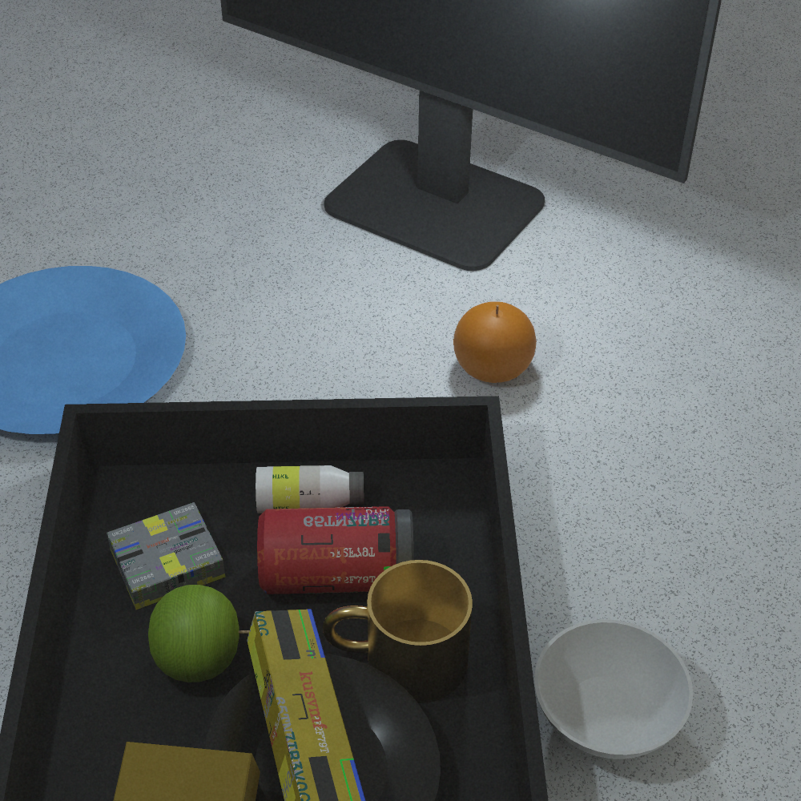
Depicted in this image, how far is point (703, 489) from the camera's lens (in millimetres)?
1277

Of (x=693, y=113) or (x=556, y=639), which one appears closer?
(x=556, y=639)

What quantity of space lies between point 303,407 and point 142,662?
272mm

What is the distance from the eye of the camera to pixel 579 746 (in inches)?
41.02

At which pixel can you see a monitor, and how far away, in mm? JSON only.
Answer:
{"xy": [511, 73], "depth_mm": 1400}

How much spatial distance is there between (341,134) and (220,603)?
30.58 inches

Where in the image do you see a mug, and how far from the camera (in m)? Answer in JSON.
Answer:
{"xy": [413, 616], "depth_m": 1.158}

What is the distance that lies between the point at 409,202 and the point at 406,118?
0.614 ft

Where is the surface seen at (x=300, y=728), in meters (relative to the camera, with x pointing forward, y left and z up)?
(0.982, 0.072, -0.238)

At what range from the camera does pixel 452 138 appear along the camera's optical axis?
1.513 meters

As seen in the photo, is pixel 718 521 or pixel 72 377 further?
pixel 72 377

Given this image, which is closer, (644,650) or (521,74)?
(644,650)

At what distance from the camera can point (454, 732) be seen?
1.089m

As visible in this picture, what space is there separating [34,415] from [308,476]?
29.9 centimetres

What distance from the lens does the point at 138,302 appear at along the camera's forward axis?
56.61 inches

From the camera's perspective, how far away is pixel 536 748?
998 millimetres

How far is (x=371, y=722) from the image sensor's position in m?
1.065

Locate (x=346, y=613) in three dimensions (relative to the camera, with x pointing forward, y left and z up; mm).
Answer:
(1084, 43, -171)

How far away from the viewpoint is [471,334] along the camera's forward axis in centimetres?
133.1
